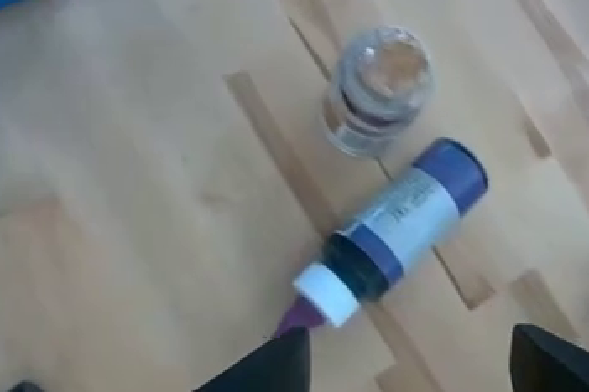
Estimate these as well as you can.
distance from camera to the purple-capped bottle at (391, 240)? It's roughly 8.9 in from the lens.
